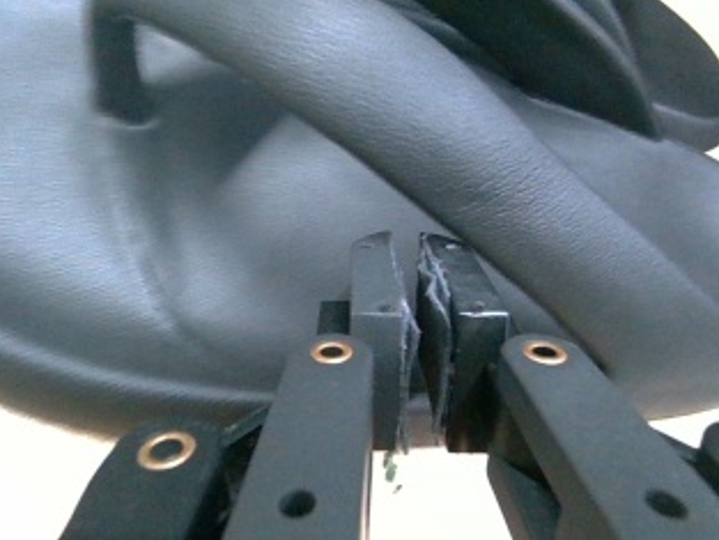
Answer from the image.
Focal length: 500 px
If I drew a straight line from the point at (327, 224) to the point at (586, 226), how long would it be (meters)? Best guess: 0.07 meters.
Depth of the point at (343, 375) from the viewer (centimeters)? The depth is 7 centimeters.
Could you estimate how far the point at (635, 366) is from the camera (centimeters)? It's about 11 centimeters away.
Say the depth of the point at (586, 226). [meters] It's 0.09 meters away.
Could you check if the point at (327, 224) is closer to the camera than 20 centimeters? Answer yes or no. yes
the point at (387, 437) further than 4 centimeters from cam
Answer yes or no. yes
